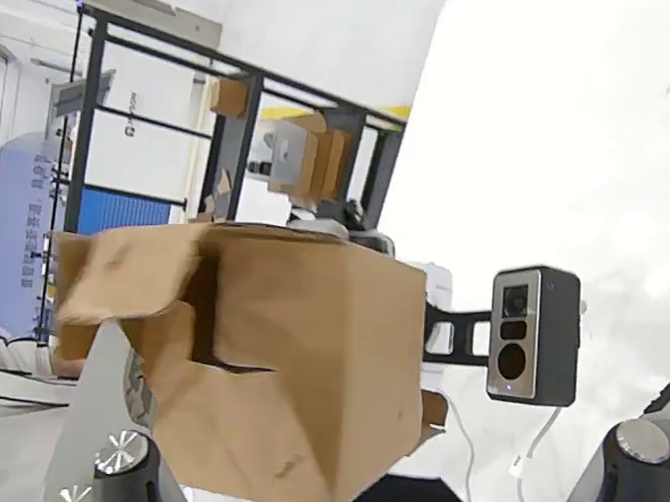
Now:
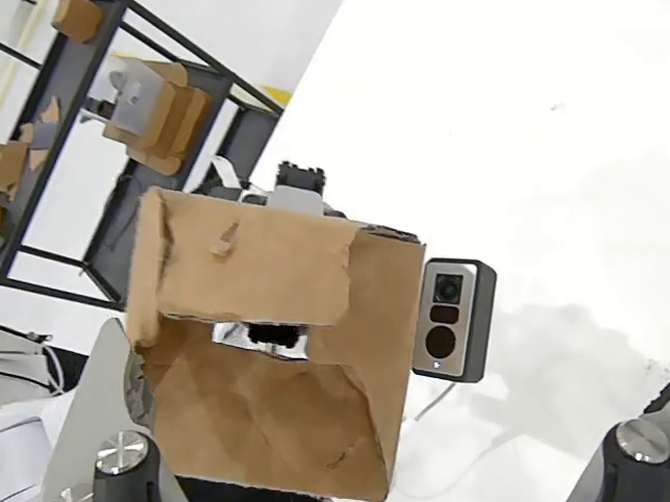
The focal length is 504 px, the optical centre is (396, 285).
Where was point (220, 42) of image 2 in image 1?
[351, 77]
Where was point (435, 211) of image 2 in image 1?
[547, 229]
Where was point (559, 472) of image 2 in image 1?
out of view
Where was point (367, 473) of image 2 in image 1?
moved
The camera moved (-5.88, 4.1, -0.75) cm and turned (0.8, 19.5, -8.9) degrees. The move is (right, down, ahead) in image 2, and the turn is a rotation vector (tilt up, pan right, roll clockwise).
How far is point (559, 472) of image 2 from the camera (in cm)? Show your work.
In image 1: out of view, so can't triangulate
Estimated depth ≈ 41.4 cm
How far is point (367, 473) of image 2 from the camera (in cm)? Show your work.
In image 1: it moved, so can't triangulate
Estimated depth ≈ 15.3 cm
